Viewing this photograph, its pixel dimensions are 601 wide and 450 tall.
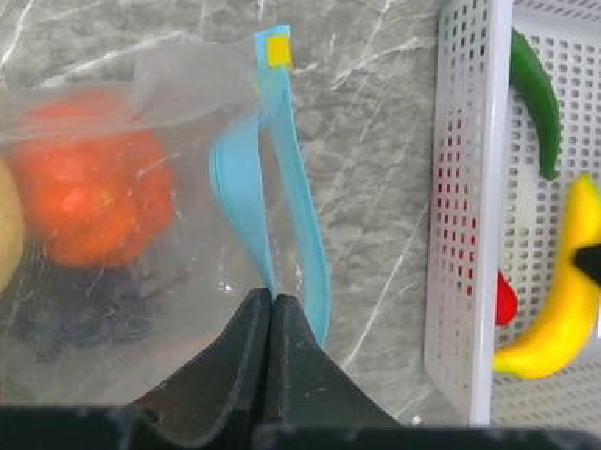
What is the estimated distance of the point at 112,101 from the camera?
1.114 feet

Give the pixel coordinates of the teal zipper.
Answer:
(298, 215)

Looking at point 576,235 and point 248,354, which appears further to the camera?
point 576,235

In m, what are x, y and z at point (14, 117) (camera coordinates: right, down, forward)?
(-0.150, -0.057, 0.320)

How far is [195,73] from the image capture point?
1.194ft

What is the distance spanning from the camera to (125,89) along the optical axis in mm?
349

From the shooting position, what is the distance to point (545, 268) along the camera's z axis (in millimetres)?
501

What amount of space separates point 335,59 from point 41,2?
0.183 metres

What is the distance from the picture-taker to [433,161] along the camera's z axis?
447 mm

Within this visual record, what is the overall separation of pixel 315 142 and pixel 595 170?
10.49 inches

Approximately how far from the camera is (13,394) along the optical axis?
0.329m

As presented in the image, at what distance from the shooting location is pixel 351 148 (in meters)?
0.420

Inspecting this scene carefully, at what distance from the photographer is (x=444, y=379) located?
422 mm

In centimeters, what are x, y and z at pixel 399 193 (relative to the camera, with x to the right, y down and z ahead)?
(7.1, -2.2, 44.0)

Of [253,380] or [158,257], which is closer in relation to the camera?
[253,380]

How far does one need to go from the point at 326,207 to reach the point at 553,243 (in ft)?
0.703

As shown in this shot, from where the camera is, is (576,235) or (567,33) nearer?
(576,235)

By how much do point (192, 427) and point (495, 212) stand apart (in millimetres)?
300
